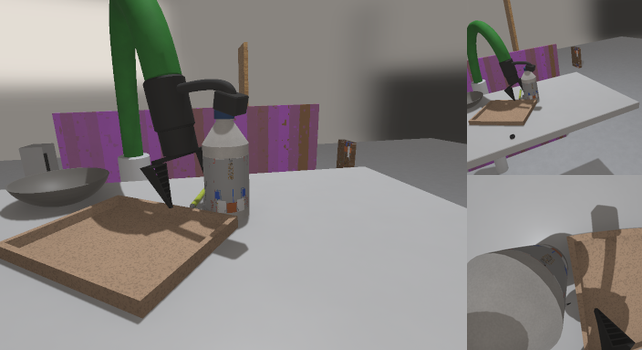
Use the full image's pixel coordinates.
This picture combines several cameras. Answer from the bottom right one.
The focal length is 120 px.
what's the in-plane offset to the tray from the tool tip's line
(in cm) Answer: Right 9.4 cm and up 2.9 cm.
